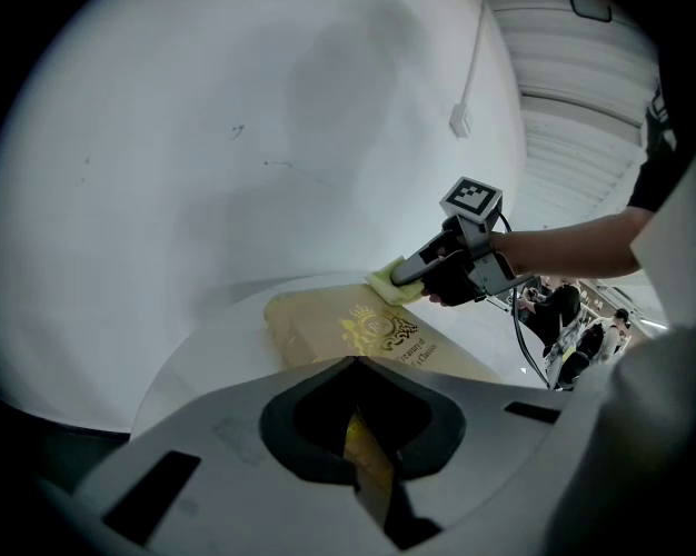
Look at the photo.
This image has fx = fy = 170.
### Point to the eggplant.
not in frame

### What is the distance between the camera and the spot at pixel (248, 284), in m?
0.297

